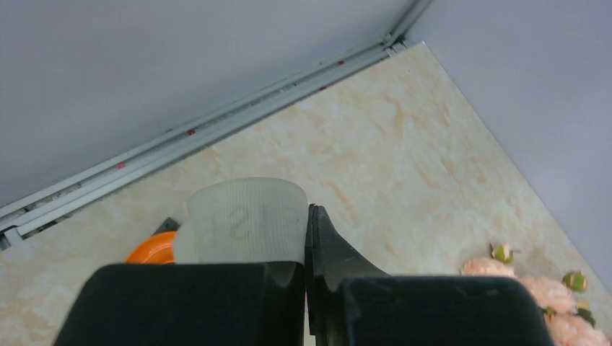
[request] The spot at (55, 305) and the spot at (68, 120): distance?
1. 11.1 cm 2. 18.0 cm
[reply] 2
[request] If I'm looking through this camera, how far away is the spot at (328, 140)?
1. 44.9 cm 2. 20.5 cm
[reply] 1
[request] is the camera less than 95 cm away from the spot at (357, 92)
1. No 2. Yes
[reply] 2
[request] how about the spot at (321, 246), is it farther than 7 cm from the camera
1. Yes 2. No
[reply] 1
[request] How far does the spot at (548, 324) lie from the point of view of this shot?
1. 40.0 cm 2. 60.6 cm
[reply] 1
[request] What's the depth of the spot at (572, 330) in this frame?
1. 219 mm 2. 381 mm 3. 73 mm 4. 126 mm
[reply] 2
